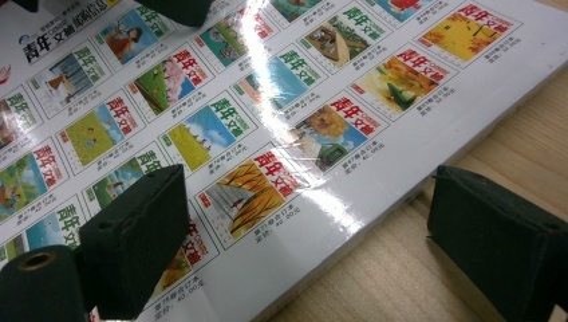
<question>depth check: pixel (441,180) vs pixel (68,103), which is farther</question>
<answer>Probably pixel (68,103).</answer>
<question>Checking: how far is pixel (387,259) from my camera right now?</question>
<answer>Roughly 97 millimeters.</answer>
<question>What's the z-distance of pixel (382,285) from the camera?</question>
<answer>About 94 millimeters.</answer>
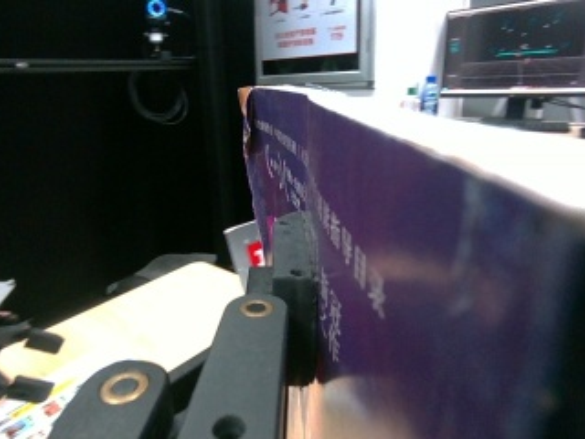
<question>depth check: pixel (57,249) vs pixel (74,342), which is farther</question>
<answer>Probably pixel (57,249).</answer>
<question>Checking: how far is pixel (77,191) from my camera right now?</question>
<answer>Roughly 1524 millimeters.</answer>
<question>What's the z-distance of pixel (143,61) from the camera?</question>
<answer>About 1503 millimeters.</answer>
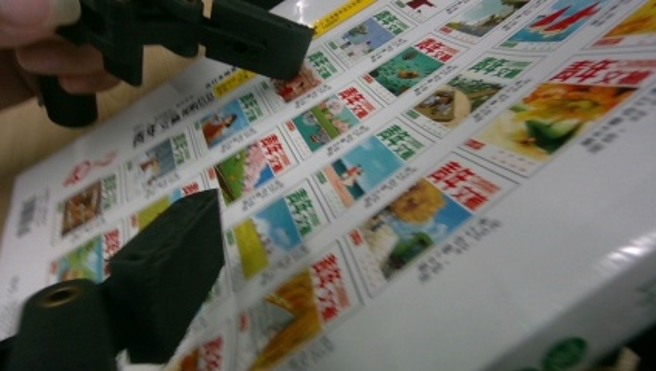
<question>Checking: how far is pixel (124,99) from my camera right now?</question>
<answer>Roughly 216 millimeters.</answer>
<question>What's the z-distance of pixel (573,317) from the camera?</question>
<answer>About 76 millimeters.</answer>
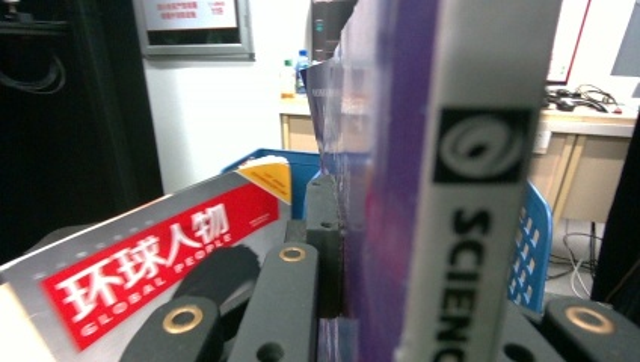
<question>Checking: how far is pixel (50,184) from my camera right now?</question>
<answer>Roughly 1489 millimeters.</answer>
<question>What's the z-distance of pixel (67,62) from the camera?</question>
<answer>About 1367 millimeters.</answer>
